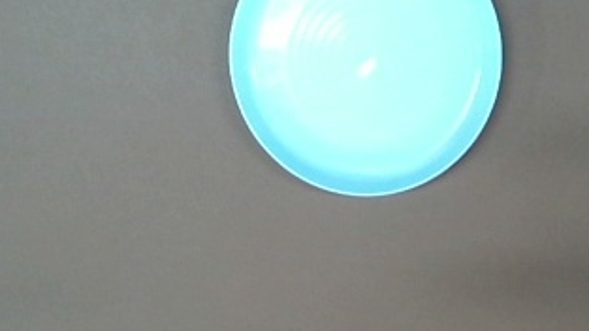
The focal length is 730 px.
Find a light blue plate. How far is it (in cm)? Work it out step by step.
Location: (367, 47)
Edges: (230, 54), (501, 54)
Size in pixels = 501 - 230 = 271 px
Actual size: about 18.7 cm
Depth = focal length * actual size / size in pixels = 730 * 18.7 / 271 = 50.4 cm
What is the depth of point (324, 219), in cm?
54.5
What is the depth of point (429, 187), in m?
0.537
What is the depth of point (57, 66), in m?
0.521
